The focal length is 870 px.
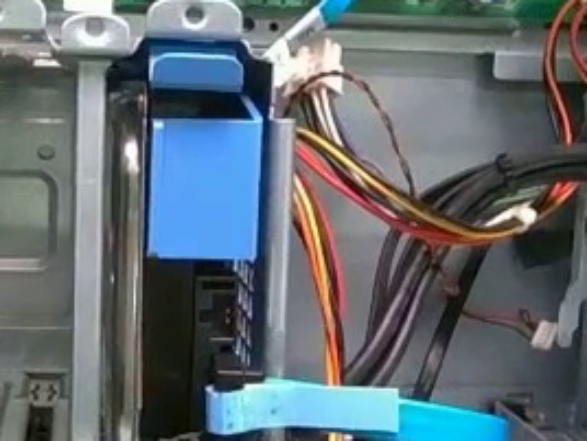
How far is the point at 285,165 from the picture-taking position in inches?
6.92

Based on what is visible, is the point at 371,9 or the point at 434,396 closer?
the point at 371,9

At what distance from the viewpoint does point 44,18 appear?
150 mm

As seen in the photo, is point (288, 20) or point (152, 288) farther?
point (288, 20)

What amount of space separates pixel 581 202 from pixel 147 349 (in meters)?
0.175

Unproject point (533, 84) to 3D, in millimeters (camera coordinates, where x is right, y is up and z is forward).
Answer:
(90, 52, 344)

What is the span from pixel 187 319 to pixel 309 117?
15.3cm

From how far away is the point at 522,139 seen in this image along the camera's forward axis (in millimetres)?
348

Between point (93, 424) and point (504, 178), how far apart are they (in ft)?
0.550

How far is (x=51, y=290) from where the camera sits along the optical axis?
12.45 inches

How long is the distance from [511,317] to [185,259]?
222 millimetres

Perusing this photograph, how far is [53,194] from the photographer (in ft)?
1.020

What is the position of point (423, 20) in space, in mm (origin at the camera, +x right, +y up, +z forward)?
(47, 73, 324)

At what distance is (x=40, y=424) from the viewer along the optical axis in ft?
0.887

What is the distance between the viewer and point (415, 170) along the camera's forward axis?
0.340 metres

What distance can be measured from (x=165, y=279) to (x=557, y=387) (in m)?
0.243

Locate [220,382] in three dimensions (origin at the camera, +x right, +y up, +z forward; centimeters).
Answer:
(-1.4, -3.0, 16.6)

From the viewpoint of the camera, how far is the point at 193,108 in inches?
6.43

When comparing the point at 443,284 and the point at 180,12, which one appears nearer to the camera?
the point at 180,12

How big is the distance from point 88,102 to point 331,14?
0.400 ft

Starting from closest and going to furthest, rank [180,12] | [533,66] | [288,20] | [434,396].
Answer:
[180,12] < [288,20] < [533,66] < [434,396]

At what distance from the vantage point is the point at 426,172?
34.1 centimetres

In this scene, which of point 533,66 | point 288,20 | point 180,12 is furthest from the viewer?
point 533,66
